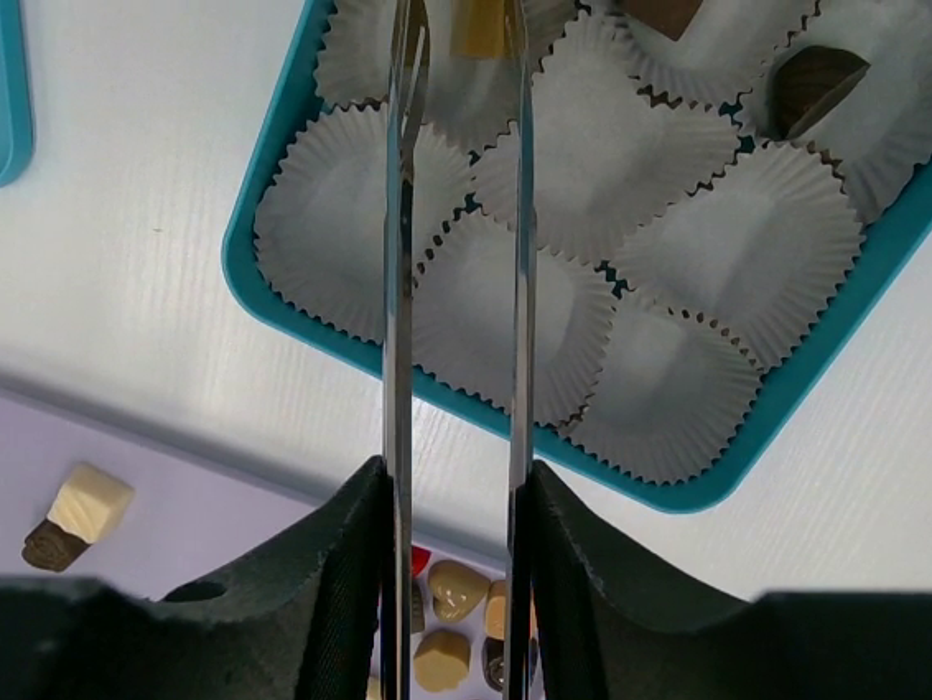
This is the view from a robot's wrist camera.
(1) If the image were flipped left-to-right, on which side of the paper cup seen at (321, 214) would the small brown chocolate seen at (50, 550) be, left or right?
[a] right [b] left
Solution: [a]
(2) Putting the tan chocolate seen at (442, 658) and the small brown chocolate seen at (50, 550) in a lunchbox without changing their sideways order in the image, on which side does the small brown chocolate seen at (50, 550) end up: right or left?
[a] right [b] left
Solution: [b]
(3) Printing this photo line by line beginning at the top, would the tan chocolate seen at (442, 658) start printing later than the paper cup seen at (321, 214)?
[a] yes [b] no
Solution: [a]
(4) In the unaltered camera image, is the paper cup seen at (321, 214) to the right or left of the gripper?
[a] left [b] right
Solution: [a]
